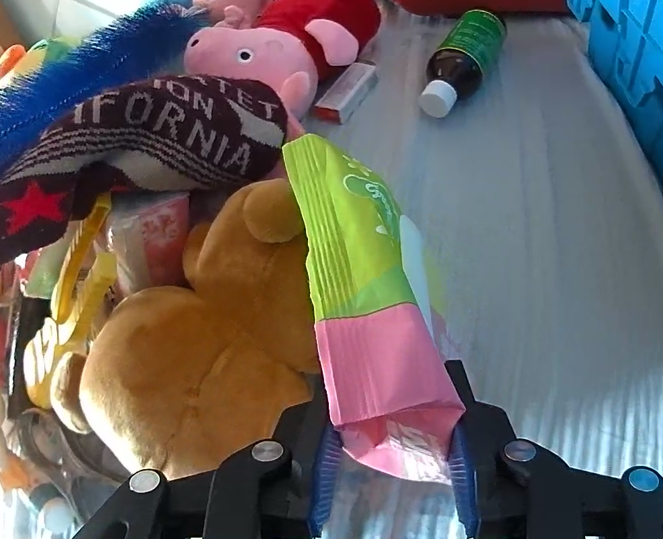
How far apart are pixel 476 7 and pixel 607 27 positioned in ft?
0.454

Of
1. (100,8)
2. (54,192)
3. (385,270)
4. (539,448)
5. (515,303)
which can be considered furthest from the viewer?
(100,8)

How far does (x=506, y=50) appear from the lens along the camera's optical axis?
0.353 m

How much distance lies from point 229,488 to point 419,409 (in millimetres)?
46

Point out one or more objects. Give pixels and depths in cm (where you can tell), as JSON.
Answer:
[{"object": "knitted hat", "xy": [133, 155], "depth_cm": 17.6}, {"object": "dark bottle", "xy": [465, 60], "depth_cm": 30.8}, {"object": "striped tablecloth", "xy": [536, 242], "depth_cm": 26.1}, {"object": "blue brush", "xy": [53, 88]}, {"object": "brown teddy bear", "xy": [200, 342], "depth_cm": 17.6}]

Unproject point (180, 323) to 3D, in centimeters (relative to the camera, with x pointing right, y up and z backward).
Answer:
(-6.8, -2.4, -17.7)

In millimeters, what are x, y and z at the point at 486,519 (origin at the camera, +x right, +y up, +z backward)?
(26, -45, -60)

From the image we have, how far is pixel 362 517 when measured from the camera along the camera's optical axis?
0.209 metres

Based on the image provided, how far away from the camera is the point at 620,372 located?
210 millimetres

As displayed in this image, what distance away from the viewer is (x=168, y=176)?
19.3 centimetres

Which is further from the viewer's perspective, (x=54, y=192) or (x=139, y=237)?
(x=139, y=237)

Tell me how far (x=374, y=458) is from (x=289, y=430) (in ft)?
0.079

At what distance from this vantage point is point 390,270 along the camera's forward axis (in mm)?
106

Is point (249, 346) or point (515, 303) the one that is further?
point (515, 303)

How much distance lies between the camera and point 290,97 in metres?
0.294

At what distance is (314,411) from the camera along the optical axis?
96 mm

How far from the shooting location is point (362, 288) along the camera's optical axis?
10.4 cm

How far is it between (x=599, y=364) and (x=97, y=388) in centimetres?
28.3
